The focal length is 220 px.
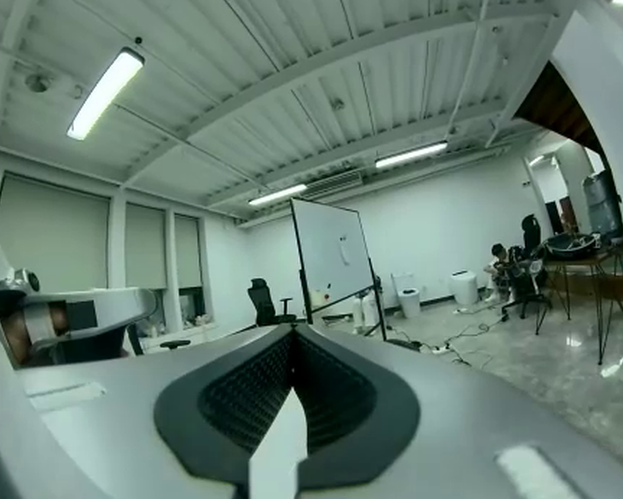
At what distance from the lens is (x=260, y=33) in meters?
1.144

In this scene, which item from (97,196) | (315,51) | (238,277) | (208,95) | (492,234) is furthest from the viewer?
(238,277)

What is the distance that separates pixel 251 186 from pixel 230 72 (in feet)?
7.254

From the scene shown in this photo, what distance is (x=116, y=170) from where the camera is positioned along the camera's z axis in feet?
7.358

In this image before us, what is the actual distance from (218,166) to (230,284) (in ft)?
8.199

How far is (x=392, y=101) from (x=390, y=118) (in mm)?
356

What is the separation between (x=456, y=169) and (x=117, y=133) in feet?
18.078

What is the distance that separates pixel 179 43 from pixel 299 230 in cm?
172.8

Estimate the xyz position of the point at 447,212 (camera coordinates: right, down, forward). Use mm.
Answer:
(2656, -654, 3845)

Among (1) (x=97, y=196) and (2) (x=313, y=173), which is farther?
(2) (x=313, y=173)

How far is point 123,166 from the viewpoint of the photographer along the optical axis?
226.4 centimetres

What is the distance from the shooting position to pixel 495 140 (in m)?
3.155

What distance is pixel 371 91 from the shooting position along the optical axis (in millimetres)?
2012

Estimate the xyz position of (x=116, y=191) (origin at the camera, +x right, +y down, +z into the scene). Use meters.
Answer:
(-2.867, -0.777, 2.435)

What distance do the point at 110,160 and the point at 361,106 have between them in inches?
130.50

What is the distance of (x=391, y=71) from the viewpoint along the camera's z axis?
1730 mm

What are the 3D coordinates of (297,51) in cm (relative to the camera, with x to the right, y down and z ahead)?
(-9.5, -164.0, 137.7)

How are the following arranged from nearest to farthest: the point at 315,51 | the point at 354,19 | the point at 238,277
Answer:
the point at 354,19
the point at 315,51
the point at 238,277

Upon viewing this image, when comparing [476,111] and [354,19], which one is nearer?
[354,19]

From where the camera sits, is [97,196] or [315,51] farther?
[97,196]

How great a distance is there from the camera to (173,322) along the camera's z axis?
10.444 feet

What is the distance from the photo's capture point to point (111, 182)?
236.7 cm

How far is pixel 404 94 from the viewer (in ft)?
6.917
